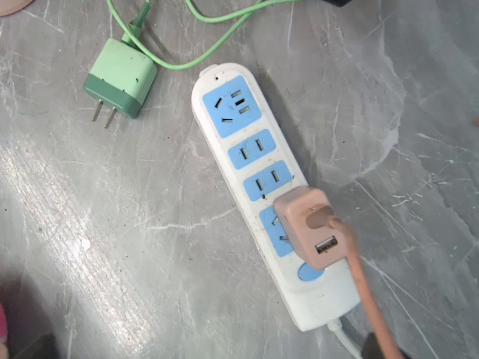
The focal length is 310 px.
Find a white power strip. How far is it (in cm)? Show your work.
Location: (262, 173)
Opposite edges: (239, 209), (304, 178)
Size in pixels = sqrt((304 - 239)^2 + (209 - 178)^2) = 72 px
Actual size: about 5.1 cm
Distance = focal length * actual size / size in pixels = 310 * 5.1 / 72 = 22.0 cm
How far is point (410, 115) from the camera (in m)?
0.252
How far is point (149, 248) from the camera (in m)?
0.254
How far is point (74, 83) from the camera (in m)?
0.263
